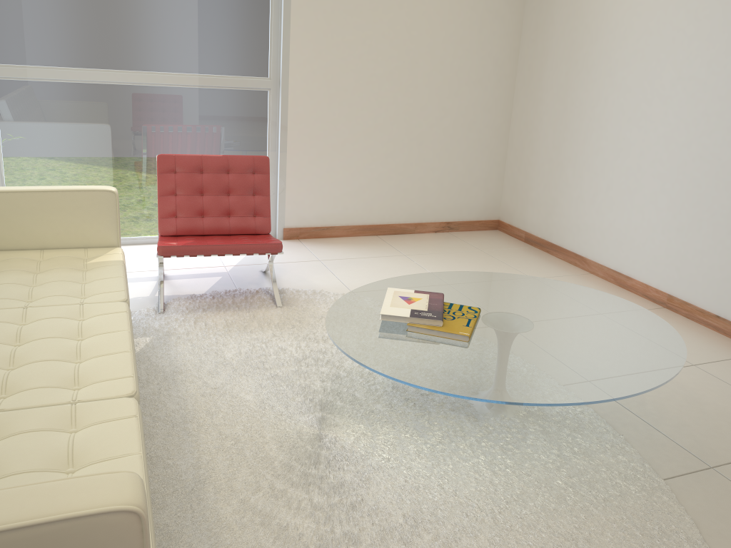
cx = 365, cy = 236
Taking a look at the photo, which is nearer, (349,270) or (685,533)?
(685,533)

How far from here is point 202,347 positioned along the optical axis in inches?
125

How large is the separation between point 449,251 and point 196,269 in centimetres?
200

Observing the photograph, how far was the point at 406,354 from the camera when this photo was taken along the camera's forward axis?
2.33 metres

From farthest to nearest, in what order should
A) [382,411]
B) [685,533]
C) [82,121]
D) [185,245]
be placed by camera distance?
[82,121]
[185,245]
[382,411]
[685,533]

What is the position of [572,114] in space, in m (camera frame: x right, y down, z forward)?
(1.61, -0.95, 4.91)

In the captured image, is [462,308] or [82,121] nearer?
[462,308]

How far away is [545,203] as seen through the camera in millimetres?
5268

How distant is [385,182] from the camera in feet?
17.6

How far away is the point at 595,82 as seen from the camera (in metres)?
4.67

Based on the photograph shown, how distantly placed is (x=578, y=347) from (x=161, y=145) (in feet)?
11.1

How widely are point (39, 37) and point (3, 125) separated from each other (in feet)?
2.09

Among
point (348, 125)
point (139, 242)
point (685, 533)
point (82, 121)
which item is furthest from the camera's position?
point (348, 125)

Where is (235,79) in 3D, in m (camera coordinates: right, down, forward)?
(-0.97, -1.18, 4.73)

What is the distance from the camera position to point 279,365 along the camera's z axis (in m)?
3.03

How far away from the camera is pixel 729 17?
12.0ft

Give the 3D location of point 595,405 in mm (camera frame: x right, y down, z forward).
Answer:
(1043, 766, 2864)

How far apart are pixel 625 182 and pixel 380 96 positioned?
1.99 meters

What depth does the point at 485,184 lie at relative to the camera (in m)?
5.74

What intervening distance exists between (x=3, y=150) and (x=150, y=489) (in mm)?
3135

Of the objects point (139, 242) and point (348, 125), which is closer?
point (139, 242)

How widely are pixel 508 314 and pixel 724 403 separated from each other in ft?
3.77

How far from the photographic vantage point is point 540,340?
8.32 ft
